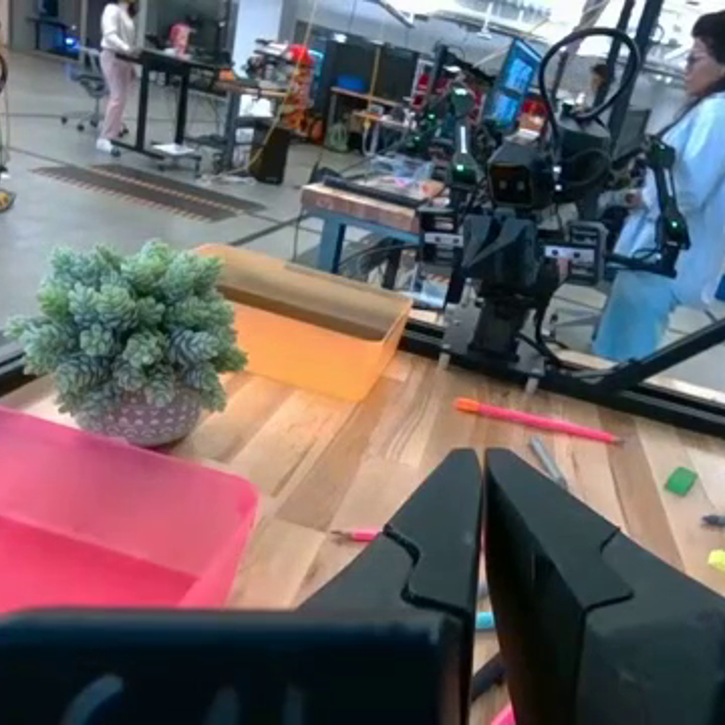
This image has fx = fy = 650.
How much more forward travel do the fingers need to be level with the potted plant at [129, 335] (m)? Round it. 0.30 meters
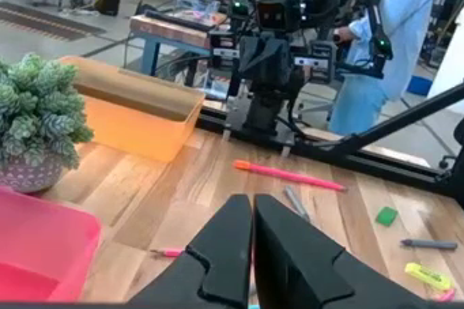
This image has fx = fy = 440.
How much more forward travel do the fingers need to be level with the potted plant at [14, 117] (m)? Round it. 0.30 meters
